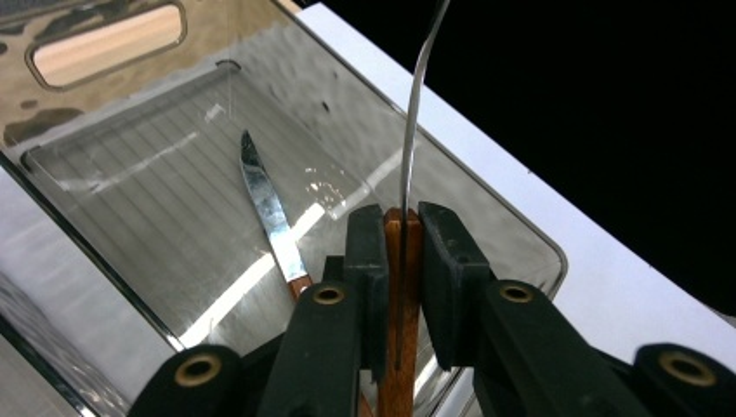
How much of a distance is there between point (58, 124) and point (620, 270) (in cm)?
40.9

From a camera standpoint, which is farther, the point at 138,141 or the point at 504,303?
the point at 138,141

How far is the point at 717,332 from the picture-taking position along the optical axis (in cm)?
29.8

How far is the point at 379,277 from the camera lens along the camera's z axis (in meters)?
0.073

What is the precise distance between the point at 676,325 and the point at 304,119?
1.067ft

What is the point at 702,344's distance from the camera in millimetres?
289

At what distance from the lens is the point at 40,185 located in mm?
207

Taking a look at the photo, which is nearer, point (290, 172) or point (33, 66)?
point (33, 66)

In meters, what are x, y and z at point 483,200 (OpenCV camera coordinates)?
(0.063, -0.005, 0.207)

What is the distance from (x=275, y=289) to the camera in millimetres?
218

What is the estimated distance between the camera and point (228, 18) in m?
0.258

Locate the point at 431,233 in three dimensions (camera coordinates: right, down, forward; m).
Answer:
(0.015, 0.006, 0.088)

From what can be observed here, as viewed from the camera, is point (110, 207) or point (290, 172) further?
point (290, 172)

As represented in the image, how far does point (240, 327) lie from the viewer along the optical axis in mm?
203

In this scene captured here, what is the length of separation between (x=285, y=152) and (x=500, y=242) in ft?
0.505

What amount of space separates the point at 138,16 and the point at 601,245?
14.40 inches

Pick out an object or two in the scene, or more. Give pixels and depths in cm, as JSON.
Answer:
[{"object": "wooden handle", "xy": [400, 287], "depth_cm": 9.5}, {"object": "table knife", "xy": [268, 212], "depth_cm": 23.5}]

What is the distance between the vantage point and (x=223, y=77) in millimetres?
280
